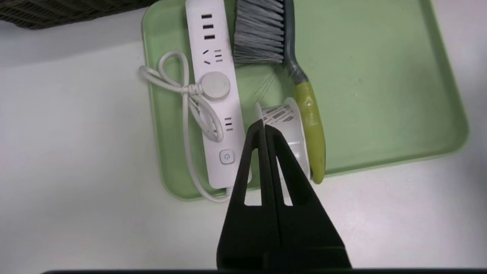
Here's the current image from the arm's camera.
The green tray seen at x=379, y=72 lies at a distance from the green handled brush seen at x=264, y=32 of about sixteen centimetres.
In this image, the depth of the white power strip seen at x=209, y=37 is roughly twenty-nine centimetres.
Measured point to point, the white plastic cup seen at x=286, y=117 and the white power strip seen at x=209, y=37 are fifteen centimetres apart.
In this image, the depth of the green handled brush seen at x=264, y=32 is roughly twenty-eight centimetres.
